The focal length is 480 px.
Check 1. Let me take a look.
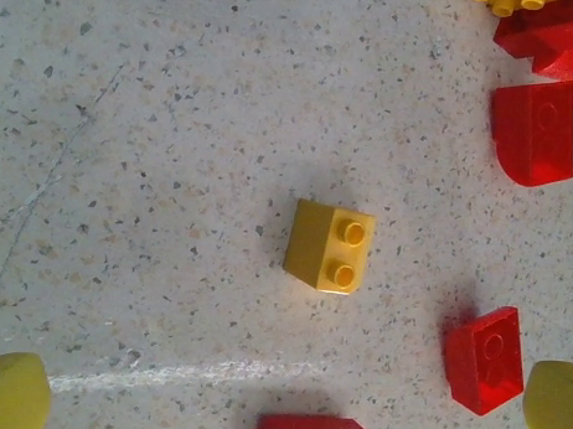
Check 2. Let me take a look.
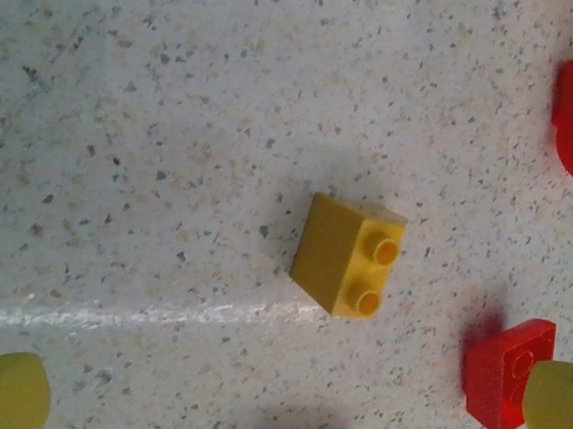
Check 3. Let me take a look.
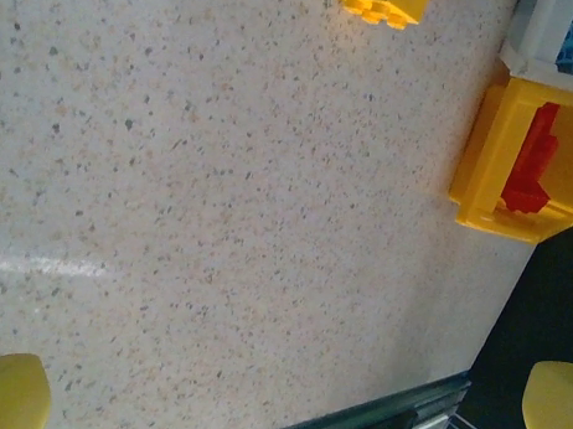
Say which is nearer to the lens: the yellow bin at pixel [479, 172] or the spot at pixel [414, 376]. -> the yellow bin at pixel [479, 172]
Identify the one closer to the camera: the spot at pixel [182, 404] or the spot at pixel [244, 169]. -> the spot at pixel [244, 169]
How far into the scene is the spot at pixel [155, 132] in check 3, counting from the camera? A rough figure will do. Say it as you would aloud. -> eight inches
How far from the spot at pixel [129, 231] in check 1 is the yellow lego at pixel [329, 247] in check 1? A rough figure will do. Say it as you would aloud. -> three inches
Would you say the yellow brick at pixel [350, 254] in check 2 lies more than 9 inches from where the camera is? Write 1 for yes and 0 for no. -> 0
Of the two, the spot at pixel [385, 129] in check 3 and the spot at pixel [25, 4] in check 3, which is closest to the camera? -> the spot at pixel [25, 4] in check 3
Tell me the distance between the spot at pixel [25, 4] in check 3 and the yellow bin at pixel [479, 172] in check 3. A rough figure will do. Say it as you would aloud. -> thirteen inches
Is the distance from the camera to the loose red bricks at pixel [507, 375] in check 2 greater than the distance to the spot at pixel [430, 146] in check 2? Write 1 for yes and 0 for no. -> 1
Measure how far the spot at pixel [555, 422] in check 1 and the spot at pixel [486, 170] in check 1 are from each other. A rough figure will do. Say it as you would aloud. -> seven inches
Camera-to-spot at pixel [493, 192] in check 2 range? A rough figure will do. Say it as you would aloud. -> eight inches
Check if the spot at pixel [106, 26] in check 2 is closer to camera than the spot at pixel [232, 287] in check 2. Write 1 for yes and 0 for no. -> 1
